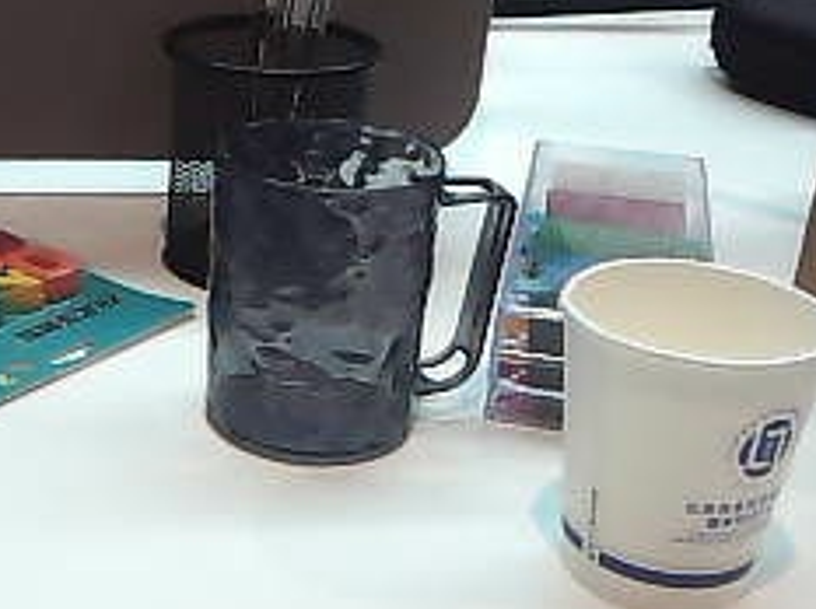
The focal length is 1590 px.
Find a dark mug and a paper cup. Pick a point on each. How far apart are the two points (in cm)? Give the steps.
Dark mug: at (323, 222), depth ≈ 49.2 cm
Paper cup: at (649, 421), depth ≈ 42.9 cm
Offset in the image plane ≈ 10.1 cm
Depth offset = 49.2 - 42.9 = 6.3 cm
Straight-line distance = √(offset in the image plane² + depth offset²) = √(10.1² + 6.3²) = 11.9 cm
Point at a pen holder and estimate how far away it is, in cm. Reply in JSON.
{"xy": [236, 75], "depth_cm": 62.6}
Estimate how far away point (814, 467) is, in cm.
54.1
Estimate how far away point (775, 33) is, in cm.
91.1
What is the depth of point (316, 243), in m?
0.495
